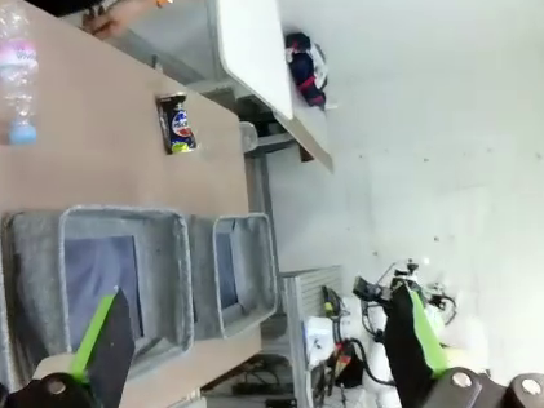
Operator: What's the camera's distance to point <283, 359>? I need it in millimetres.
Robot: Looks like 2461 millimetres.
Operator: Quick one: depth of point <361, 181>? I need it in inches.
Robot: Looks like 142.9 inches.
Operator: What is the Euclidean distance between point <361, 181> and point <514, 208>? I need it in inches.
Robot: I'd say 48.0 inches.
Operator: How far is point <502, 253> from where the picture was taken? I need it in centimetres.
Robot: 319.2 centimetres.
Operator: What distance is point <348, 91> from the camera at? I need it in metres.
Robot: It's about 3.720 metres away.
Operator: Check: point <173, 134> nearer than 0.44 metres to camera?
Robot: Nope
